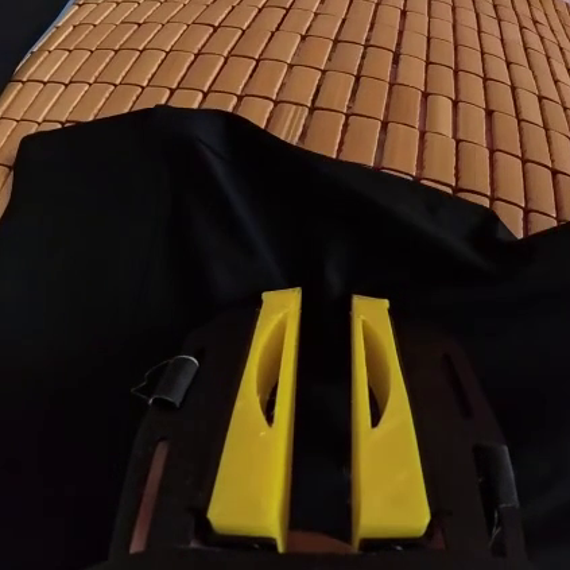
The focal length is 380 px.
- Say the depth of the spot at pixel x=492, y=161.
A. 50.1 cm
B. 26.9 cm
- B
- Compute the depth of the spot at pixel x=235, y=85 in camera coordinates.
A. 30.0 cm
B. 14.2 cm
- A
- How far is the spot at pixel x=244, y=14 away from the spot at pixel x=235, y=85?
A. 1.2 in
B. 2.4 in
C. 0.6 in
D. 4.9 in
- D
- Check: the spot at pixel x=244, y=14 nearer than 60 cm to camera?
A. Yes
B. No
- A
